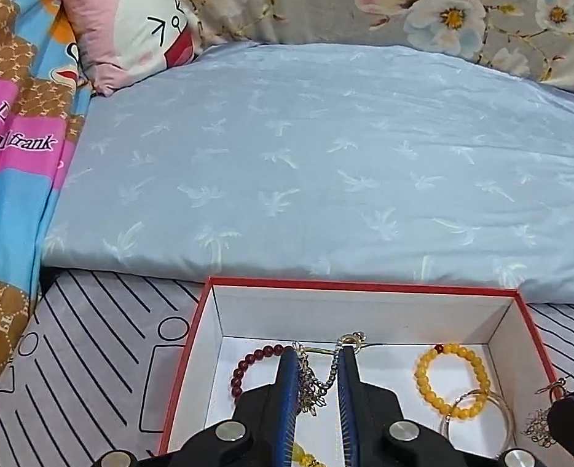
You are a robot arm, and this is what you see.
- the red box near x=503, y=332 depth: 25.4 cm
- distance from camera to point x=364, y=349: 28.1 cm
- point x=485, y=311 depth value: 25.5 cm
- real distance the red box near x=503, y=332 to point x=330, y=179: 24.3 cm
